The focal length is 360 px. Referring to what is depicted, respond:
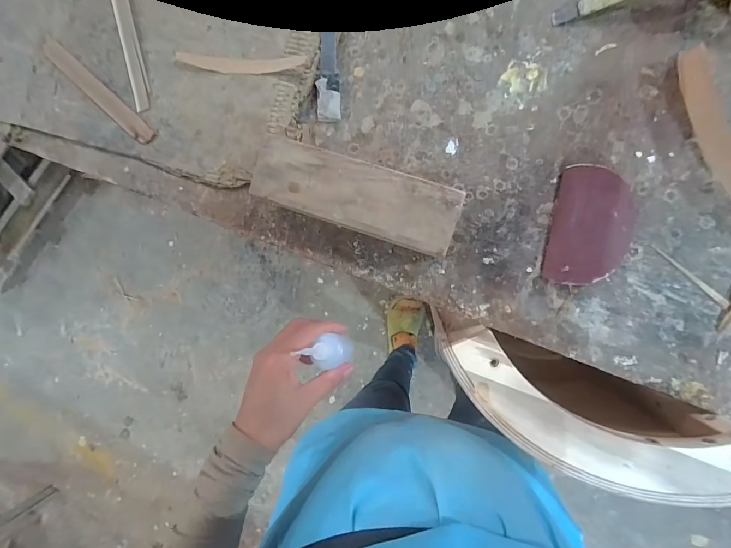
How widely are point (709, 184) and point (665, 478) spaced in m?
0.283

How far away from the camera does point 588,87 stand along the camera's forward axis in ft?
1.205

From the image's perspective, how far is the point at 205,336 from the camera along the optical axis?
135.2 centimetres

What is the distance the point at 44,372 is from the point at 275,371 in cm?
167.6

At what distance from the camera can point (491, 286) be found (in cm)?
38.8

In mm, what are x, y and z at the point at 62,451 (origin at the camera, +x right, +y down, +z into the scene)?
(-1241, 727, 1454)

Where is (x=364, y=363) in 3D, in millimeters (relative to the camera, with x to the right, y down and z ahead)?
(-5, 314, 1249)

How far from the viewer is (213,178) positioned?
43.0 centimetres

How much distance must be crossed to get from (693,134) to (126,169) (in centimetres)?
63.8

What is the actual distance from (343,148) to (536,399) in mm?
332

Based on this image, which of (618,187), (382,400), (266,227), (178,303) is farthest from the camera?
(178,303)

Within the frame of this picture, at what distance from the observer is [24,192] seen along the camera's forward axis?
1321 mm

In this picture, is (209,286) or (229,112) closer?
(229,112)

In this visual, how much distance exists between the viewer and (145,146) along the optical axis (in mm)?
445

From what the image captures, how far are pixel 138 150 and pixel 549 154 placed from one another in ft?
1.594

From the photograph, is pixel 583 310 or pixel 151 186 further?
pixel 151 186

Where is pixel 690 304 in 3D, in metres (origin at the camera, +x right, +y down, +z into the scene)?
(0.327, 0.030, 0.357)

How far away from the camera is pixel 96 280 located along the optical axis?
1.409m

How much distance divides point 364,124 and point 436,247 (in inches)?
6.92

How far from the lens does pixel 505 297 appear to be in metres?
0.385

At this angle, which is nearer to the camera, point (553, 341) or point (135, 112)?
point (553, 341)

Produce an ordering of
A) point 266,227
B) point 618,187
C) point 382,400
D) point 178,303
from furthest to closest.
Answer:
point 178,303 > point 382,400 > point 266,227 > point 618,187

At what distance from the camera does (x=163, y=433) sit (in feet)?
4.764
